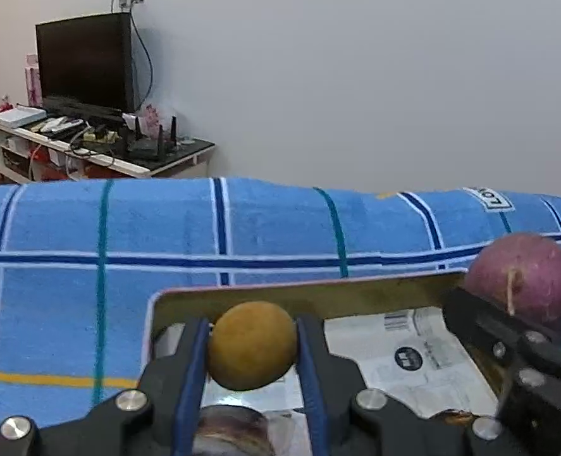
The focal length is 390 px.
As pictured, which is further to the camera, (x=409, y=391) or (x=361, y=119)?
(x=361, y=119)

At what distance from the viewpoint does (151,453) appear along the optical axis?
0.063 meters

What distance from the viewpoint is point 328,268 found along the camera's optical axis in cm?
25.0

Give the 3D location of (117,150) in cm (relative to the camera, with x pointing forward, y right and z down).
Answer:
(134.0, -60.6, -29.4)

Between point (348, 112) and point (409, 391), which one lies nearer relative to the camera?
point (409, 391)

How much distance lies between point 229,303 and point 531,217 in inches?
10.74

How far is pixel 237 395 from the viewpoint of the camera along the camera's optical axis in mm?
191

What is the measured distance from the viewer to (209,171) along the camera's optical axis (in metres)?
1.580

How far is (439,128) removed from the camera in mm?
1102

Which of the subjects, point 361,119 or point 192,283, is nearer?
point 192,283

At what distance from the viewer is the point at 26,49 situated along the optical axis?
193.0cm

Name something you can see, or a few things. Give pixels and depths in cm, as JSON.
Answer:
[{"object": "small yellow-brown round fruit", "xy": [253, 346], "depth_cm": 10.4}, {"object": "paper-lined tin tray", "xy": [301, 297], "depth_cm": 21.8}, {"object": "blue checked cloth", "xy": [10, 278], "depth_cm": 20.6}]

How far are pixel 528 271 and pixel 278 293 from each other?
134 millimetres

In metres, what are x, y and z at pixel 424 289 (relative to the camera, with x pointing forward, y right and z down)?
(0.237, 0.093, 0.040)

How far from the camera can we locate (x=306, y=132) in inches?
52.20

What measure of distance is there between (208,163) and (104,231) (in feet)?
4.471

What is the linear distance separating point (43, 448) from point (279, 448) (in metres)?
0.134

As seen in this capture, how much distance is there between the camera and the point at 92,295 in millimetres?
217
